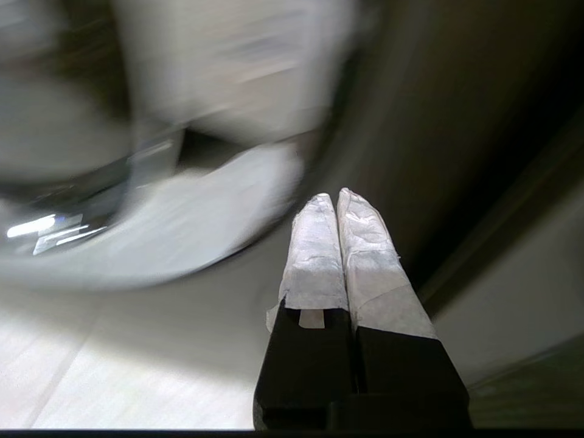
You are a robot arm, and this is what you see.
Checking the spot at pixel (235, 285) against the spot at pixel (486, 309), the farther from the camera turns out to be the spot at pixel (235, 285).
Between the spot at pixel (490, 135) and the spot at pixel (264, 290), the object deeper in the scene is the spot at pixel (264, 290).
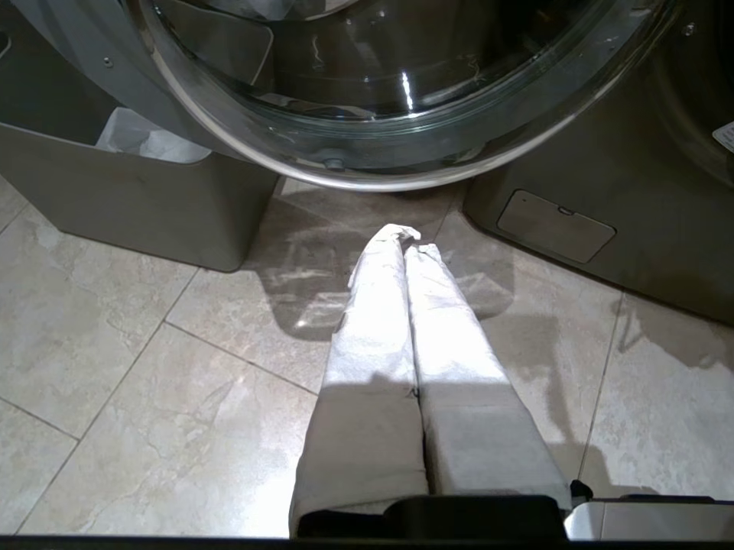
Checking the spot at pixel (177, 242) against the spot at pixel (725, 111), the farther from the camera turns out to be the spot at pixel (177, 242).
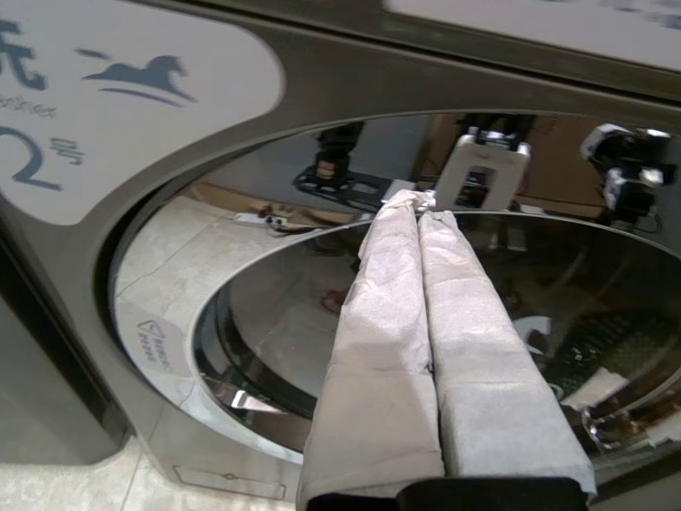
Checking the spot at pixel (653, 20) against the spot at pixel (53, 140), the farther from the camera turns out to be the spot at pixel (53, 140).
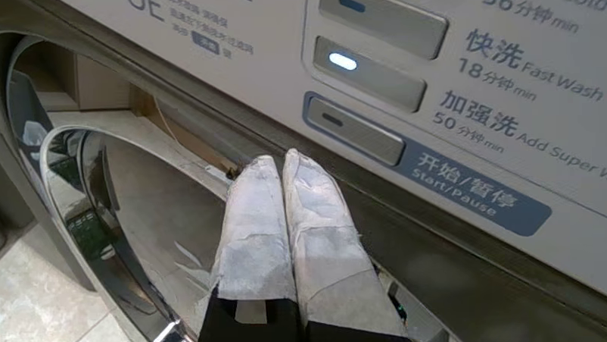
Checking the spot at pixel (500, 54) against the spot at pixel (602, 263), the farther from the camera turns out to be the spot at pixel (602, 263).
